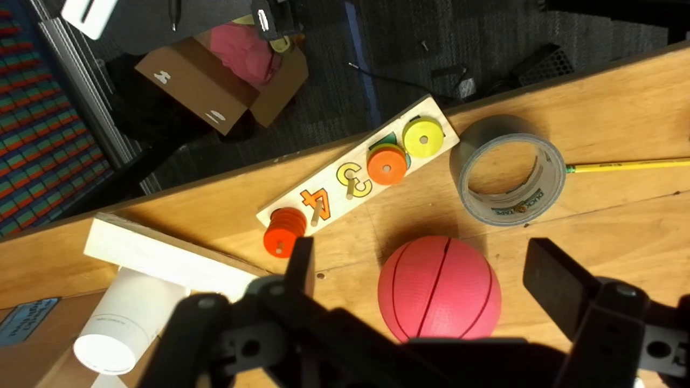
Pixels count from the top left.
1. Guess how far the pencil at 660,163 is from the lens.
15 inches
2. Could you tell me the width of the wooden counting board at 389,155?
2 inches
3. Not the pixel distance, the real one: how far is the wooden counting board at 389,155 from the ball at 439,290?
5 inches
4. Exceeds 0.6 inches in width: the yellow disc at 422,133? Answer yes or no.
yes
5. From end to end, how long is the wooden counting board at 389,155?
7 inches
